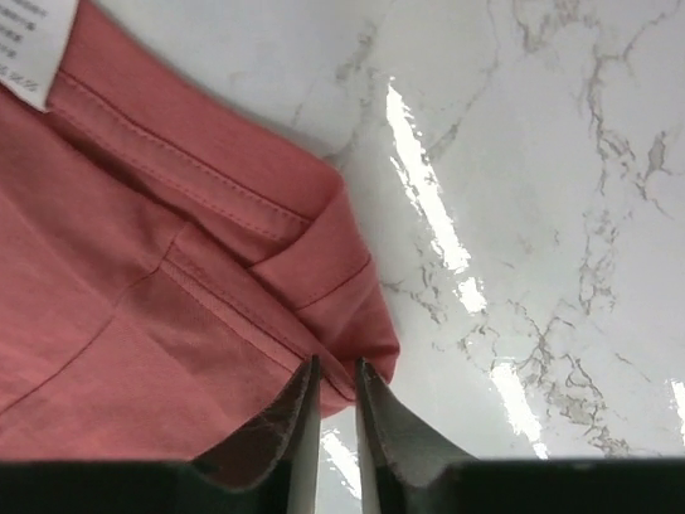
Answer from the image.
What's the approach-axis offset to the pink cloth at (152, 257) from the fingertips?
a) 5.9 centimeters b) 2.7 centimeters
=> b
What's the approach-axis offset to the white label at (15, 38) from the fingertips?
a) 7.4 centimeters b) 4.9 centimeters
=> b
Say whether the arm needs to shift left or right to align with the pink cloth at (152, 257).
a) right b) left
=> b
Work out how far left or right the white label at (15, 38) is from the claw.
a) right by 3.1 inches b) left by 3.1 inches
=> b
